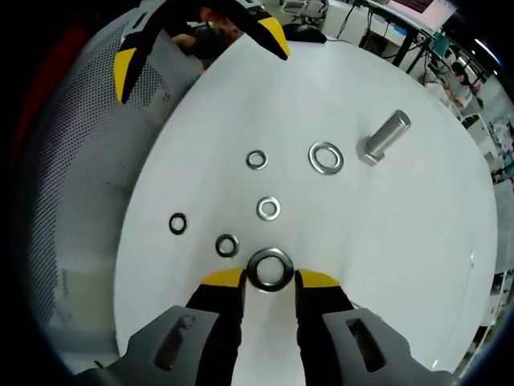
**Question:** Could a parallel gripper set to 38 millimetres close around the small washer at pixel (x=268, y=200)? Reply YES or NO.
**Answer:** YES

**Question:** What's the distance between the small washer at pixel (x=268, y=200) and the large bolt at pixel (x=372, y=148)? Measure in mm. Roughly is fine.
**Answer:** The Euclidean distance from the small washer at pixel (x=268, y=200) to the large bolt at pixel (x=372, y=148) measures 114 millimetres.

